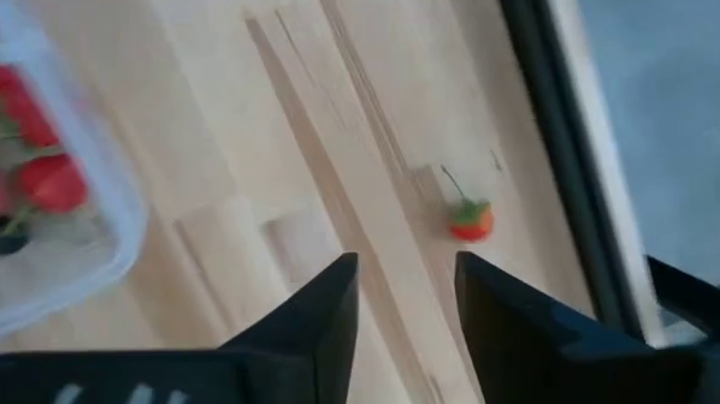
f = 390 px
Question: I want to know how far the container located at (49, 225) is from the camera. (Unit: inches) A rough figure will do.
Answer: 10 inches

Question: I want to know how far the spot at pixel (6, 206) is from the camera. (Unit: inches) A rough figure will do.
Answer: 9 inches

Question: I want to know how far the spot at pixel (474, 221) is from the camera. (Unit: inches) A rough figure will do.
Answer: 9 inches

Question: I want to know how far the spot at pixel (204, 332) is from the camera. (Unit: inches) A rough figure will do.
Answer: 10 inches

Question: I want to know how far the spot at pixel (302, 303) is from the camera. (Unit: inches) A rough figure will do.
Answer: 3 inches

